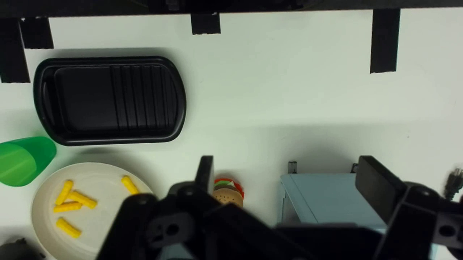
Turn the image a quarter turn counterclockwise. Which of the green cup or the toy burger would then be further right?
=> The toy burger.
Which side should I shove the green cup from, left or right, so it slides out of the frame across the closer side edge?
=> Right.
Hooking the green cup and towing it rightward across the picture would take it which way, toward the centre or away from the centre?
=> Toward the centre.
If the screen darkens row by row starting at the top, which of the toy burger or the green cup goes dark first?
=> The green cup.
